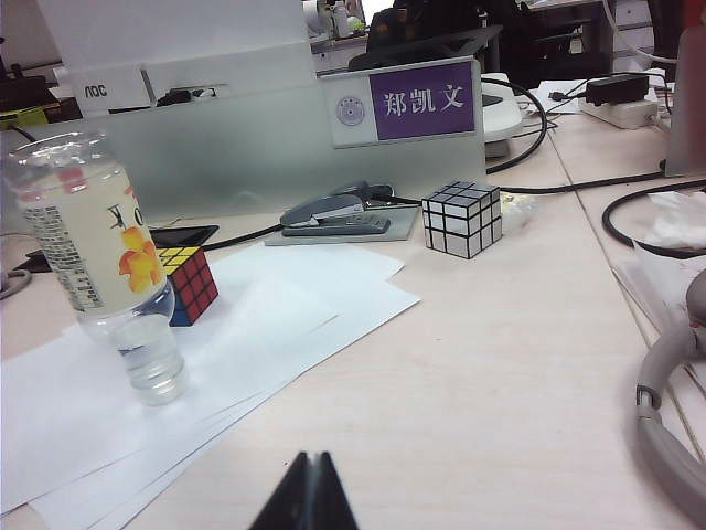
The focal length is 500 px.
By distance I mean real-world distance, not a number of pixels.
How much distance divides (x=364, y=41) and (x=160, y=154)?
3.11 m

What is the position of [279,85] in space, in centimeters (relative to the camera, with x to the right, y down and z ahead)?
(-12.1, -27.0, 76.6)

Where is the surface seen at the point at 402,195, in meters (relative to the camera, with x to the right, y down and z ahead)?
(0.057, -0.090, 0.672)

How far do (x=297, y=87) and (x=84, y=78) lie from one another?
547 millimetres

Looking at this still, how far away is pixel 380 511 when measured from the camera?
274 millimetres

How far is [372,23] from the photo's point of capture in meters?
2.84

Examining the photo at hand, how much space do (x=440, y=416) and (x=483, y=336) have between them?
90mm

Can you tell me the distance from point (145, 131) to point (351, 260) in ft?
1.25

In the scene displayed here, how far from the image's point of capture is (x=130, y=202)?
0.32 metres

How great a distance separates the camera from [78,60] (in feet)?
3.01

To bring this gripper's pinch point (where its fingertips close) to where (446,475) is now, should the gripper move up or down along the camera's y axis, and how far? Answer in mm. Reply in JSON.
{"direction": "down", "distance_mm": 84}

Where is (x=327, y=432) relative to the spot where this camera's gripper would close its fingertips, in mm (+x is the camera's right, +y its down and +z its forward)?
(-12, 74, 236)

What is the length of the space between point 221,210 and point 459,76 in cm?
38.9

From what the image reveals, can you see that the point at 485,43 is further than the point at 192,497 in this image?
Yes

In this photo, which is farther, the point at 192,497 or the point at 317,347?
the point at 317,347

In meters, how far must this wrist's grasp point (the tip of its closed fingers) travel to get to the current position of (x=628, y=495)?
0.23

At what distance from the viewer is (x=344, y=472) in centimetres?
30.2

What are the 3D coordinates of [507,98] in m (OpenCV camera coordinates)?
(0.250, -0.277, 0.847)

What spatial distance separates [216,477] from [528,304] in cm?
27.2

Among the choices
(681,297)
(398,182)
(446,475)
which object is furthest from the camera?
(398,182)

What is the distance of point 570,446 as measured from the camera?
0.29m

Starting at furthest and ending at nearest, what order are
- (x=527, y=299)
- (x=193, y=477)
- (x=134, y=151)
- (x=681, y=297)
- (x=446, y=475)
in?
1. (x=134, y=151)
2. (x=527, y=299)
3. (x=681, y=297)
4. (x=193, y=477)
5. (x=446, y=475)

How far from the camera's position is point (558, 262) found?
467mm

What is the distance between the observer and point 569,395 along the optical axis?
1.061ft

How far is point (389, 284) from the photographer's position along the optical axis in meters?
0.48

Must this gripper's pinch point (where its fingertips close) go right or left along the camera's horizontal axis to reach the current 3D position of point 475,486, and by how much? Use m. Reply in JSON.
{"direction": "right", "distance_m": 0.073}

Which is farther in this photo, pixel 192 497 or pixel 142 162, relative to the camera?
pixel 142 162
